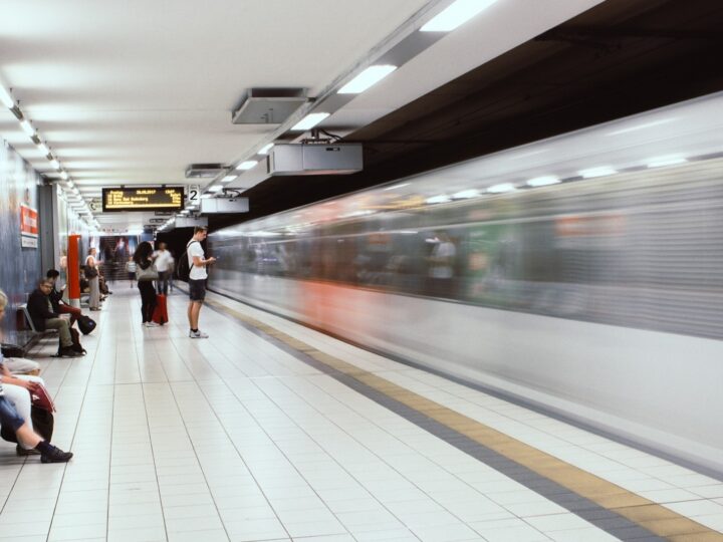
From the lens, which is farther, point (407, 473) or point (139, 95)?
point (139, 95)

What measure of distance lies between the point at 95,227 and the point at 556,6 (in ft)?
131

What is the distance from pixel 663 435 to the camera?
500 cm

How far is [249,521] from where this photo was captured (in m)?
4.05

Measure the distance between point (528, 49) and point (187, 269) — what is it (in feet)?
98.9

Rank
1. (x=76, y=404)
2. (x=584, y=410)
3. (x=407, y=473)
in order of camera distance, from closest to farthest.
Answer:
(x=407, y=473), (x=584, y=410), (x=76, y=404)

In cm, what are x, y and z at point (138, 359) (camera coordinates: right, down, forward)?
(-275, 109, 1011)

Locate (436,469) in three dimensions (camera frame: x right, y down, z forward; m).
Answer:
(0.45, 1.19, 4.93)

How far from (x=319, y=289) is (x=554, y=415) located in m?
8.23

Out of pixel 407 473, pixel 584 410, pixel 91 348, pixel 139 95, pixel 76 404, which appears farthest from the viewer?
pixel 91 348

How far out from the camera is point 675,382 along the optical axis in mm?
4871

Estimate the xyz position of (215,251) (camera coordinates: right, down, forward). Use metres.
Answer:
(-5.44, -0.73, 30.62)

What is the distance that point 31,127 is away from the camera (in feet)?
33.0

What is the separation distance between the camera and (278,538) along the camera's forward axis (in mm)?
3803

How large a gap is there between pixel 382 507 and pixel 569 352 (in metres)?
2.37

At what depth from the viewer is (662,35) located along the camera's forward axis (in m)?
7.88

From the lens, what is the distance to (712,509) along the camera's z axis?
161 inches

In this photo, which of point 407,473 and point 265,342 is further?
point 265,342

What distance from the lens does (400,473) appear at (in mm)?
4871

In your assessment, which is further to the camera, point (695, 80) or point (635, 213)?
point (695, 80)

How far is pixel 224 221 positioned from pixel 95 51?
109 ft

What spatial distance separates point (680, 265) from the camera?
4.89m

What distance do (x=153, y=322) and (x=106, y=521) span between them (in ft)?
37.4
